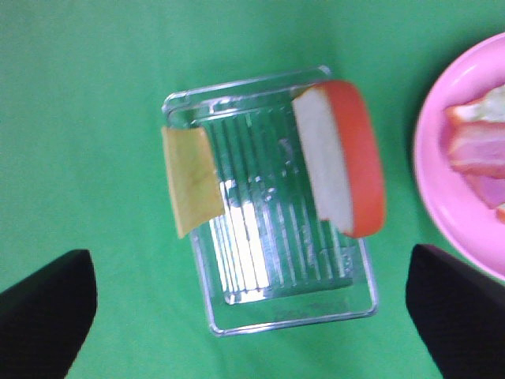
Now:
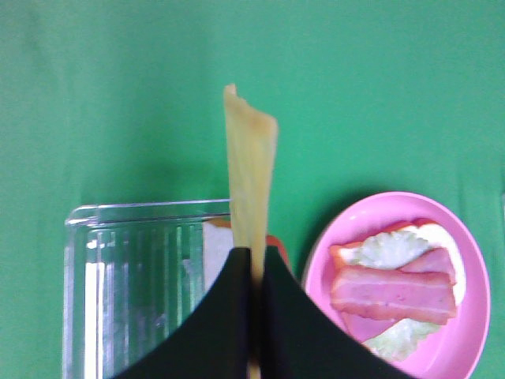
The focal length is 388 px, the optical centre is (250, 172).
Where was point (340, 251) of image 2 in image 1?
[457, 110]
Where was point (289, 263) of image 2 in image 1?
[396, 133]
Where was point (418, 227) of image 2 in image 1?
out of view
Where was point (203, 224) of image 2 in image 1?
[292, 103]
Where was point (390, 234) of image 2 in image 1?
out of view
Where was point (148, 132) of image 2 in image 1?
[226, 19]
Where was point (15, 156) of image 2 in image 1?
[117, 65]
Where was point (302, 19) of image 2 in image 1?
out of view
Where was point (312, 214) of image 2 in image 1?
[419, 75]
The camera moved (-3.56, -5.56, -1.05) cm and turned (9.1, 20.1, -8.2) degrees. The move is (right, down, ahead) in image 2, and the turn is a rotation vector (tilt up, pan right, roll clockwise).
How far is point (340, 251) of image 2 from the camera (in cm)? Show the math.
Match in image 1: (457, 110)
Lens distortion: small
Corrected for the turn = (457, 110) rotated by (-9.1, -20.1, 8.2) degrees = (305, 193)
Shift in y = 193 - 251 = -58 px
Pixels from centre = 193 - 172 = 21 px
Depth = (focal length * move down - pixels from centre * move ahead) / shift = (388 * (-5.56) - 21 * (-1.05)) / (-58) = (-2157.28 - (-22.05)) / (-58) = -2135.23 / (-58) = 36.8 cm
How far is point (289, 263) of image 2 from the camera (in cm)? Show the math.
Match in image 1: (396, 133)
Lens distortion: small
Corrected for the turn = (396, 133) rotated by (-9.1, -20.1, 8.2) degrees = (253, 206)
Shift in y = 206 - 263 = -57 px
Pixels from centre = 206 - 172 = 34 px
Depth = (focal length * move down - pixels from centre * move ahead) / shift = (388 * (-5.56) - 34 * (-1.05)) / (-57) = (-2157.28 - (-35.7)) / (-57) = -2121.58 / (-57) = 37.2 cm
